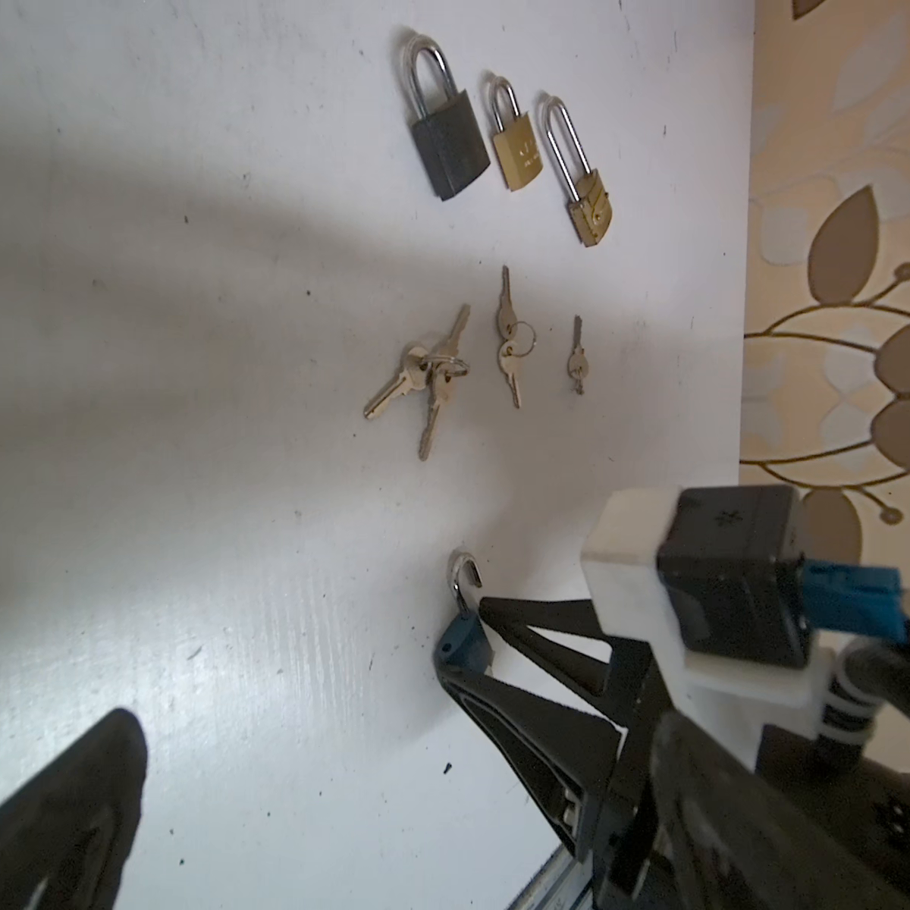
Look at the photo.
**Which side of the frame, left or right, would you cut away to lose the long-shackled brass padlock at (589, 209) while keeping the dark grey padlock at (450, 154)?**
right

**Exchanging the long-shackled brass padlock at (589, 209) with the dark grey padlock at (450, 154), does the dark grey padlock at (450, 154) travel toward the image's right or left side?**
right

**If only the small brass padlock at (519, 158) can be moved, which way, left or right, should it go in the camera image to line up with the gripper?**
left

